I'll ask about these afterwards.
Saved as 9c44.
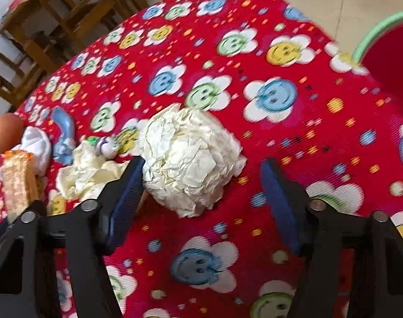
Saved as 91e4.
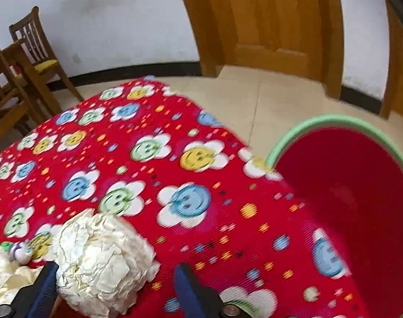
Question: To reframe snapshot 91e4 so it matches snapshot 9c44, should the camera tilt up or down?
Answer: down

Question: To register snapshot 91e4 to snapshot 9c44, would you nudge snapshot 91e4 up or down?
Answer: up

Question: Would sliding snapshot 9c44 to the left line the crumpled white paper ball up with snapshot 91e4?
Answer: yes

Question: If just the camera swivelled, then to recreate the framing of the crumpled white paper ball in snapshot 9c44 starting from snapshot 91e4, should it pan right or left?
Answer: left

